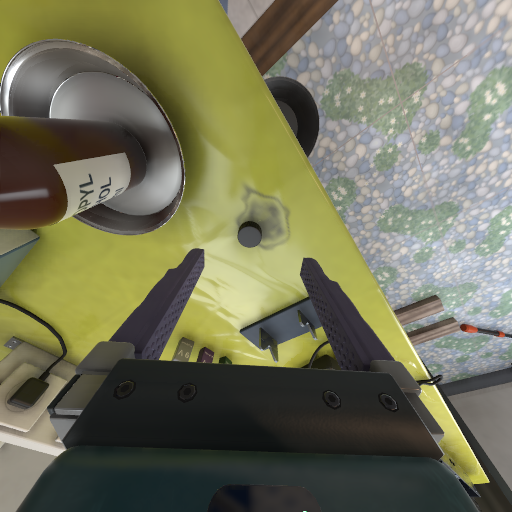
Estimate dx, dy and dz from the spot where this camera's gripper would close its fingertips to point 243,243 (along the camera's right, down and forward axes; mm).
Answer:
(-13, -21, 80)

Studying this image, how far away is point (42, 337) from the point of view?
1.291 feet

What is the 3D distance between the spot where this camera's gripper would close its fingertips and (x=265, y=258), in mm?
111

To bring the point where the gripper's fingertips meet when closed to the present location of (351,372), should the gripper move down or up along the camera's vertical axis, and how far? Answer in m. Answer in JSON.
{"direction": "down", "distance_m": 0.030}

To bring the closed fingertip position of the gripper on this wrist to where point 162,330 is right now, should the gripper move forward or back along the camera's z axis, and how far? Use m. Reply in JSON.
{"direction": "back", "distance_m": 0.081}

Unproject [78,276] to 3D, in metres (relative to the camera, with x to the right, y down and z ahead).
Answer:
(-0.271, 0.031, 0.306)

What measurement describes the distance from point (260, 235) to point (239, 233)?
25mm

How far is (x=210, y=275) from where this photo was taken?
0.976 feet

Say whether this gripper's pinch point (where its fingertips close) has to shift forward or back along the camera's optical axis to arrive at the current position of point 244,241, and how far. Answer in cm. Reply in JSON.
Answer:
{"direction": "forward", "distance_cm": 7.8}

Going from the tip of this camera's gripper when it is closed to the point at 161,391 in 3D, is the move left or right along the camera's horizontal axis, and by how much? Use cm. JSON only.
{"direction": "left", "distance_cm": 2.1}

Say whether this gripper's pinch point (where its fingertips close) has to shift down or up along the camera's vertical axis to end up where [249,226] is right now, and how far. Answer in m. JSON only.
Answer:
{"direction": "up", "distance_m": 0.040}

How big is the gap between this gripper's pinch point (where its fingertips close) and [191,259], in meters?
0.051

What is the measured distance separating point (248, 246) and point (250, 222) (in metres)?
0.030

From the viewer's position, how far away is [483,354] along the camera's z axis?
61.01 inches

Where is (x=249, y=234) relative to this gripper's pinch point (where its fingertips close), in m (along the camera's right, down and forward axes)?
(-0.006, -0.031, 0.073)

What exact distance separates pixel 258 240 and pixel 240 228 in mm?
26

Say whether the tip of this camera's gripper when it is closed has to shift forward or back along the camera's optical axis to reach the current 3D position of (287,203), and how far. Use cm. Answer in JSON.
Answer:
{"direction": "forward", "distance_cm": 6.8}

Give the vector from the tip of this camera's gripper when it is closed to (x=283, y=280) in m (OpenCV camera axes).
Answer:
(0.043, 0.031, 0.130)

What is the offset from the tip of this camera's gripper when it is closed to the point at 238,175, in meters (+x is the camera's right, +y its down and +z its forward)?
(-0.017, -0.094, 0.053)

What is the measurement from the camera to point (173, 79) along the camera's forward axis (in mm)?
179
